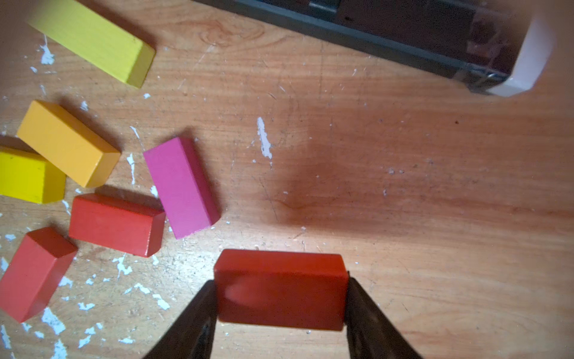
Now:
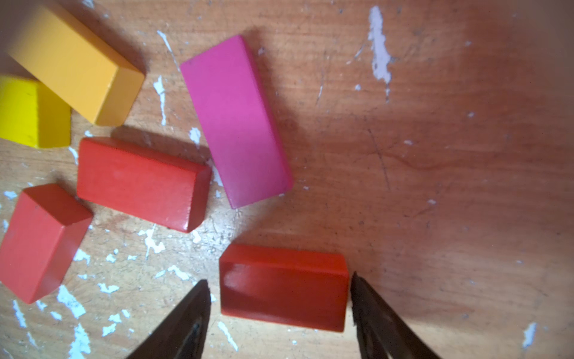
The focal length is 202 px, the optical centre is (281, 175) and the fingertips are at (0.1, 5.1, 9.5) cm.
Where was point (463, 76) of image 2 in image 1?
[310, 155]
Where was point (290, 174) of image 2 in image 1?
[213, 216]
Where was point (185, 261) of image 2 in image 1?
[147, 279]
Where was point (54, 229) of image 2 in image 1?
[48, 261]
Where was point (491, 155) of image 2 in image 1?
[331, 199]
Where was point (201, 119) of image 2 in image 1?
[156, 184]
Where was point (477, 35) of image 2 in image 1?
[314, 134]
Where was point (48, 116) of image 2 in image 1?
[51, 182]
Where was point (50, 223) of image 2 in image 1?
[45, 256]
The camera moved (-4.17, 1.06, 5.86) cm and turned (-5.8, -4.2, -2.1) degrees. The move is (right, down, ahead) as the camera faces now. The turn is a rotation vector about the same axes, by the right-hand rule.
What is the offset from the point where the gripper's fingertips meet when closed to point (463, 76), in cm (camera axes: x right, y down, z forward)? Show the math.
In image 1: (310, 155)
Lens distortion: small
With the camera's turn undone = (310, 155) rotated by (5.8, 4.2, 2.1) degrees = (327, 135)
Shift in x = 327 - 463 = -136 px
Pixels from centre = 327 - 281 = 46 px
Depth = (focal length * move right - pixels from centre * move ahead) / shift = (202 * (-4.17) - 46 * 5.86) / (-136) = (-842.34 - 269.56) / (-136) = -1111.9 / (-136) = 8.2 cm
Right of the camera ~ 7.4 cm
Down from the camera ~ -3.8 cm
Offset = (right, down, depth) - fingertips = (7.4, -3.8, 8.2) - (0.1, 5.1, 9.5) = (7.3, -8.9, -1.3) cm
Between the fingers? no
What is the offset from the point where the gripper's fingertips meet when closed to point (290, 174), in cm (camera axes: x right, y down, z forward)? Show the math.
In image 1: (213, 216)
Lens distortion: small
With the camera's turn undone = (213, 216) rotated by (5.8, 4.2, 2.1) degrees = (229, 192)
Shift in x = 229 - 290 = -61 px
Pixels from centre = 229 - 281 = -52 px
Depth = (focal length * move right - pixels from centre * move ahead) / shift = (202 * (-4.17) - (-52) * 5.86) / (-61) = (-842.34 - (-304.72)) / (-61) = -537.62 / (-61) = 8.8 cm
Right of the camera = (x - centre x) * depth / focal length = (290 - 281) * 8.8 / 202 = 0.4 cm
Down from the camera = (y - centre y) * depth / focal length = (174 - 175) * 8.8 / 202 = 0.0 cm
Offset = (right, down, depth) - fingertips = (0.4, 0.0, 8.8) - (0.1, 5.1, 9.5) = (0.3, -5.1, -0.7) cm
Between the fingers? no
